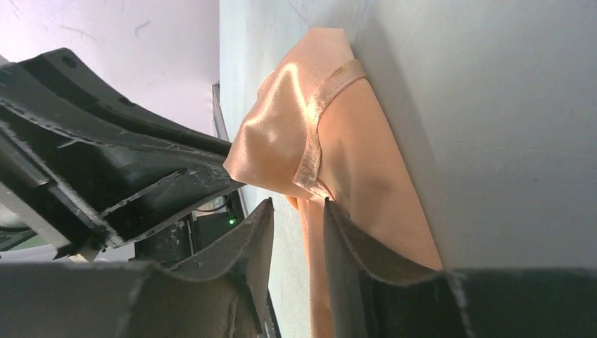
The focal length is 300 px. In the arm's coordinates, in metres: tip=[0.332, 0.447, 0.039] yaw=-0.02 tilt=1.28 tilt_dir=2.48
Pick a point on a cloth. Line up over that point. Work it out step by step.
Cloth: at (314, 151)
Where the gripper would land: (304, 202)
Error right in the picture ~ 0.021 m
Error up in the picture ~ 0.030 m
Picture right, in the arm's axes = (cos(yaw), sin(yaw)) = (cos(-0.02), sin(-0.02)) = (1.000, -0.020)
Picture up, in the arm's axes = (-sin(yaw), cos(yaw)) = (0.020, 1.000)
Move = error right * picture right + error up * picture up = 0.021 * (1.000, -0.020) + 0.030 * (0.020, 1.000) = (0.022, 0.030) m
Target = tip + move = (0.332, 0.447) + (0.022, 0.030) = (0.354, 0.477) m
Distance to move = sqrt(0.022**2 + 0.030**2) = 0.037 m
Lined up already (within 0.02 m)? 0.037 >= 0.02, so no
